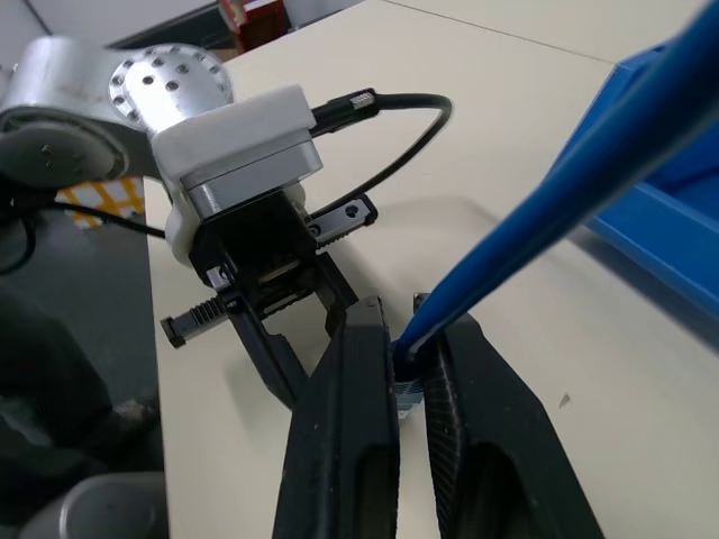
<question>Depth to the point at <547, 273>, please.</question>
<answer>Approx. 0.232m</answer>
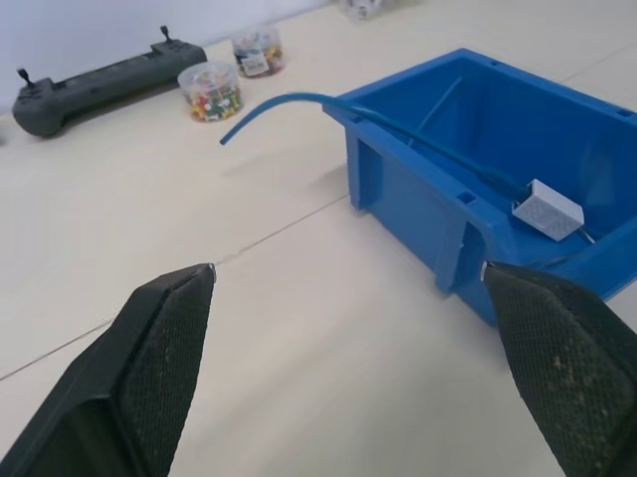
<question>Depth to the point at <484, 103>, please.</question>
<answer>Approx. 0.291m</answer>
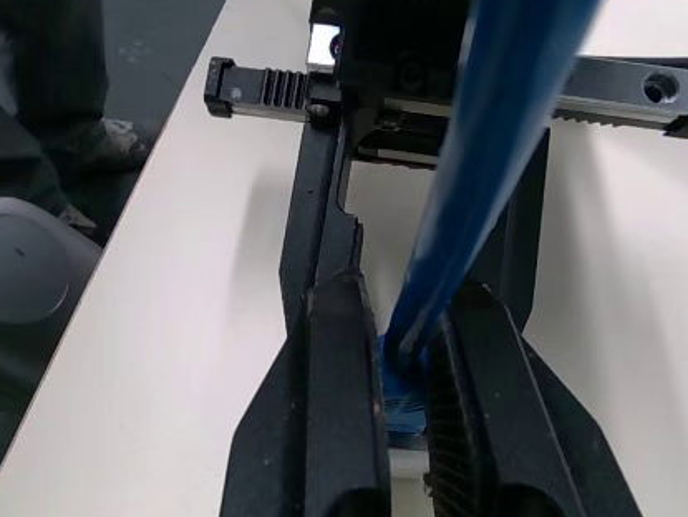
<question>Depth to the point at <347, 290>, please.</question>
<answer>Approx. 0.081m</answer>
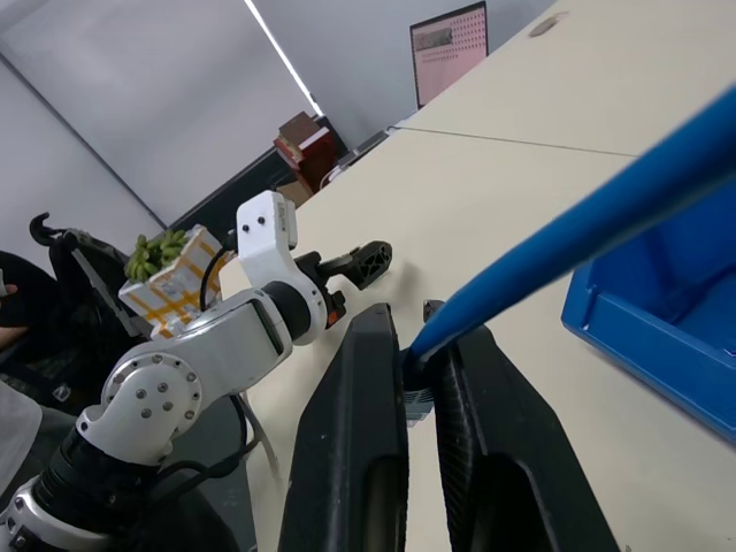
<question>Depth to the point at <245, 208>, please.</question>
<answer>Approx. 0.348m</answer>
